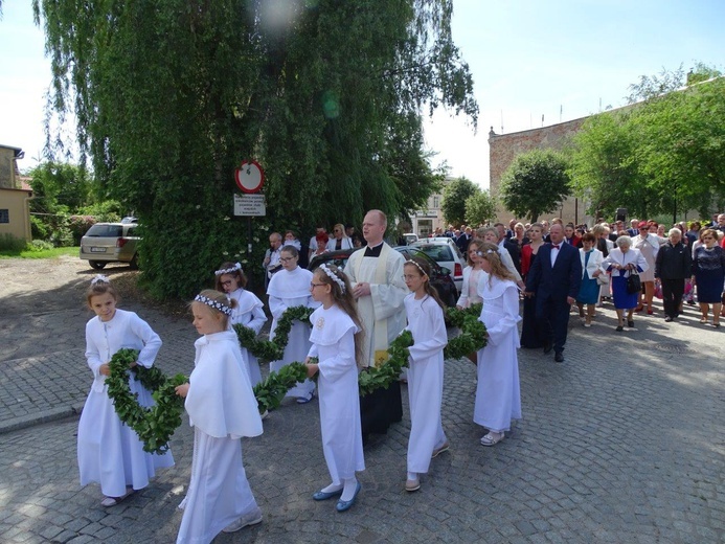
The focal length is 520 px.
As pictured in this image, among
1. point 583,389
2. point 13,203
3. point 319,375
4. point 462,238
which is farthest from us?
point 13,203

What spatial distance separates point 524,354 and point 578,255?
1.85 metres

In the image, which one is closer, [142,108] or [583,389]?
[583,389]

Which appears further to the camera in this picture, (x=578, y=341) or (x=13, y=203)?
(x=13, y=203)

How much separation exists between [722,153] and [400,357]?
19.3 meters

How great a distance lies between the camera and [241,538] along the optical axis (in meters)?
3.64

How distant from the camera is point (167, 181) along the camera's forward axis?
1188 cm

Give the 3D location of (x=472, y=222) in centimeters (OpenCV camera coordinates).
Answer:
(1087, -492, 5125)

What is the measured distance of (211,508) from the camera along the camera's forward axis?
11.3ft

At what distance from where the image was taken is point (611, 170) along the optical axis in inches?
1347

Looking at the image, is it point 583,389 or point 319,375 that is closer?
point 319,375

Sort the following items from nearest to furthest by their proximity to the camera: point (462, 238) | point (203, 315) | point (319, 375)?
point (203, 315) < point (319, 375) < point (462, 238)

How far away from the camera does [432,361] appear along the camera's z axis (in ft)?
14.2

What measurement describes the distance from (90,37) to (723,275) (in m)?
14.9

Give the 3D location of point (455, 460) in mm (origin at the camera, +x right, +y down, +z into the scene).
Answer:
(855, 1734, 4754)

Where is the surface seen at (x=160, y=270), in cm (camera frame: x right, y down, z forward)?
(-490, -4, 1255)

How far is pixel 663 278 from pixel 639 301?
4.74 feet

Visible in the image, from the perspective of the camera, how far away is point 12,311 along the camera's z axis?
40.3 ft

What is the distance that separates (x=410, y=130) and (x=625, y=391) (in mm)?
8698

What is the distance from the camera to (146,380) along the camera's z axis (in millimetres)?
4293

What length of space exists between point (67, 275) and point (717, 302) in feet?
64.1

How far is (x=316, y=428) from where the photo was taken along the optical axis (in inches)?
220

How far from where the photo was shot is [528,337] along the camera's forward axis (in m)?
9.06
